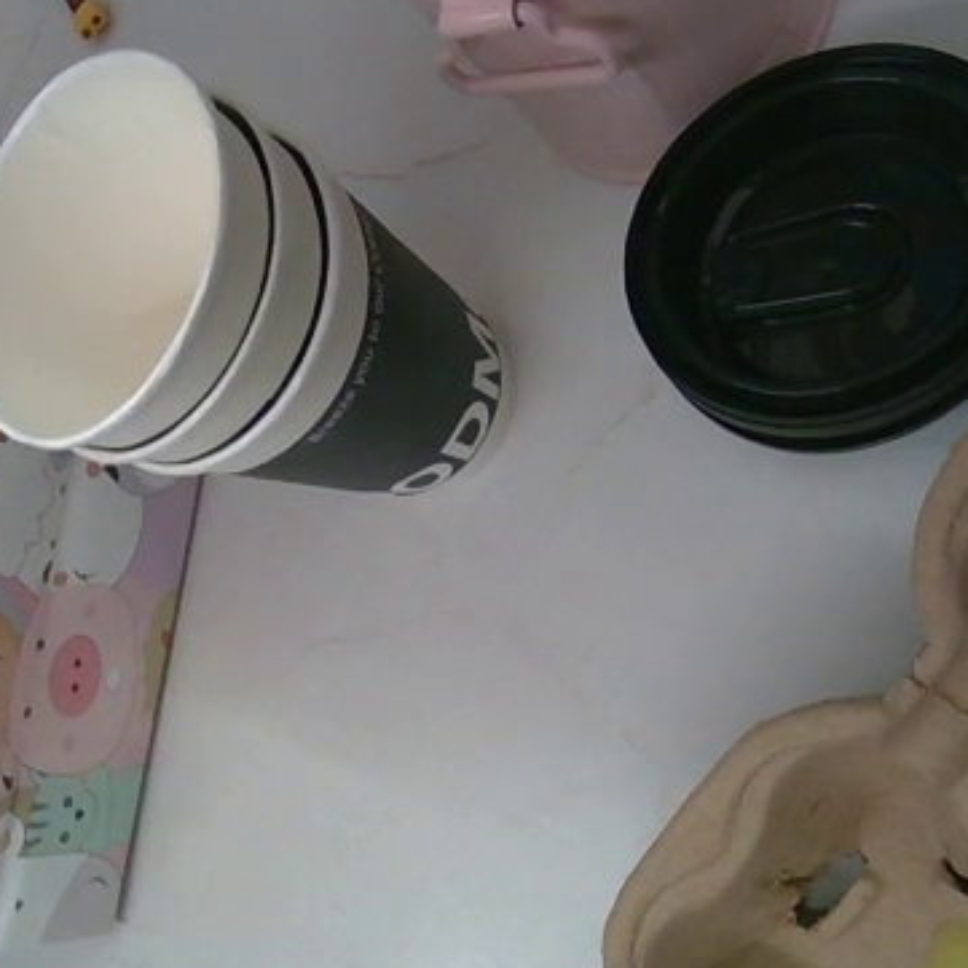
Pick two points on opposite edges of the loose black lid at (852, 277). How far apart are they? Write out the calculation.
True size ≈ 9.2 cm
Opposite edges: (782, 65), (904, 431)
Size in pixels = √((904 - 782)² + (431 - 65)²) = 386 px
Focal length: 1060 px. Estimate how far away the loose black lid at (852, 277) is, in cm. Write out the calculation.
Distance from the camera = focal length · true size / size in pixels = 1060 · 9.2 / 386 = 25.3 cm
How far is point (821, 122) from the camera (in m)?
0.252
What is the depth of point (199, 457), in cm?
24.6
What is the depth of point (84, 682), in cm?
36.5
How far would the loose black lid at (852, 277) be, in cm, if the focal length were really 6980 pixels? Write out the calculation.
Distance from the camera = focal length · true size / size in pixels = 6980 · 9.2 / 386 = 166.4 cm
